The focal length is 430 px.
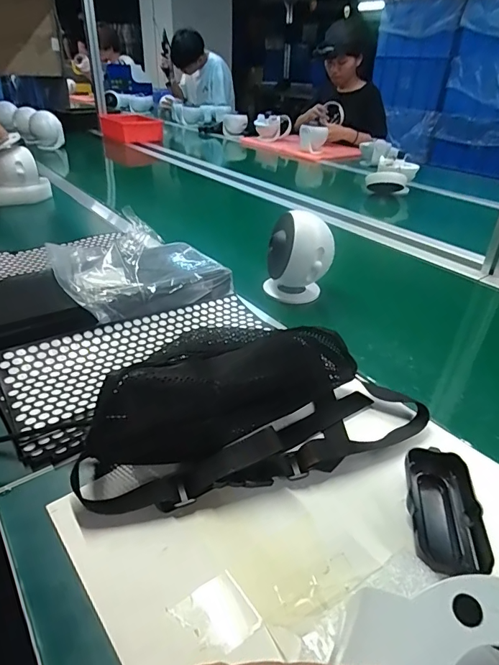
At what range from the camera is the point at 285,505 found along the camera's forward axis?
1.181ft

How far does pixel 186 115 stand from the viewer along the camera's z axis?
2.413m

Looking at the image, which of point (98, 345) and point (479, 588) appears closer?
point (479, 588)

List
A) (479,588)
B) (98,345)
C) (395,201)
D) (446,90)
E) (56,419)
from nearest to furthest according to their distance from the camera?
(479,588)
(56,419)
(98,345)
(395,201)
(446,90)

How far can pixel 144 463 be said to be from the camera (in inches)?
15.31

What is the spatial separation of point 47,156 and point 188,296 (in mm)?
1424

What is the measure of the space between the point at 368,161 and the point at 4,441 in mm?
1612

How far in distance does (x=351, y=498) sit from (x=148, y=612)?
18.1 centimetres

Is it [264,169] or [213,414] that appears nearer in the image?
[213,414]

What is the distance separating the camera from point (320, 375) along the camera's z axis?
1.512 ft

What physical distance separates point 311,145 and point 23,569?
5.704 ft

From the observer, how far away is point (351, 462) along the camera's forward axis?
1.306ft

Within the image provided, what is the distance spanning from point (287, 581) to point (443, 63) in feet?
9.273

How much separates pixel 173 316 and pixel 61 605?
1.157 ft

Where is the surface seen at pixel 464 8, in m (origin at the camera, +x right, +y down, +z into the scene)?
(1.096, -1.655, 2.179)

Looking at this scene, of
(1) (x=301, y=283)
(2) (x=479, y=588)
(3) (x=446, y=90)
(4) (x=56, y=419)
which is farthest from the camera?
(3) (x=446, y=90)

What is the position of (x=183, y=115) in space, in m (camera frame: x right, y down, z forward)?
(-0.370, -1.225, 2.402)

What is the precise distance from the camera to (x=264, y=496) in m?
0.367

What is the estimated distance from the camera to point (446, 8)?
2.227 m

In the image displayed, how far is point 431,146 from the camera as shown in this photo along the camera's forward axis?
8.193 ft

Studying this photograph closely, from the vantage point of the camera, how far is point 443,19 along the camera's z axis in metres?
2.260

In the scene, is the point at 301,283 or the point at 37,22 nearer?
the point at 301,283

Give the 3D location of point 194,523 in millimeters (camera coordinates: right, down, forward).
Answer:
(-44, 154, 343)
